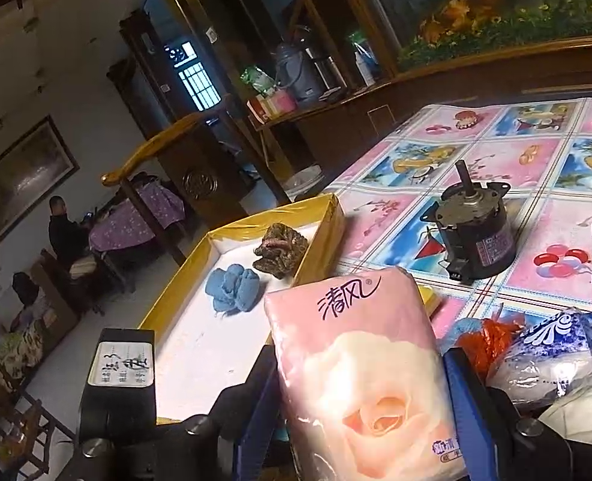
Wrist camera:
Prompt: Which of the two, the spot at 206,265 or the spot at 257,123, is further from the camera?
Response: spot at 257,123

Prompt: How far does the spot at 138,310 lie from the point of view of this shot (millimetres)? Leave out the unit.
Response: 3023

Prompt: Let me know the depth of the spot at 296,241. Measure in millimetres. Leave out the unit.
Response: 432

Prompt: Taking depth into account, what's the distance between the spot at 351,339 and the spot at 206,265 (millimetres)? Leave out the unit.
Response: 478

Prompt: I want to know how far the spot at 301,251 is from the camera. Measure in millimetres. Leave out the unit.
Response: 433

